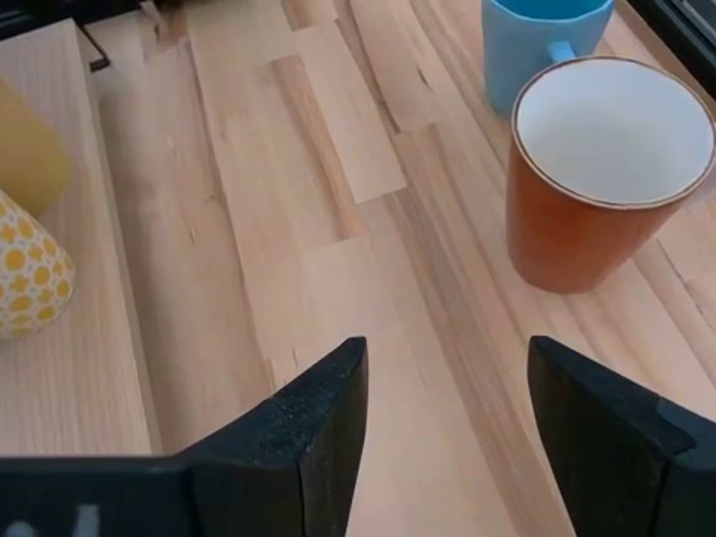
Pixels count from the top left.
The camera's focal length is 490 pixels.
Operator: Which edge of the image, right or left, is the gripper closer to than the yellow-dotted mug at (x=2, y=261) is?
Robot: right
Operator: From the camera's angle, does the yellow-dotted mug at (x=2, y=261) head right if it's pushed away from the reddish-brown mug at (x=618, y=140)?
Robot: no
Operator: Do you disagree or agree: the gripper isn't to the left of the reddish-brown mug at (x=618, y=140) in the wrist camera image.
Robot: disagree
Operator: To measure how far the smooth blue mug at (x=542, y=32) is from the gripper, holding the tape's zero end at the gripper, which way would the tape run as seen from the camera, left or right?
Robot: right
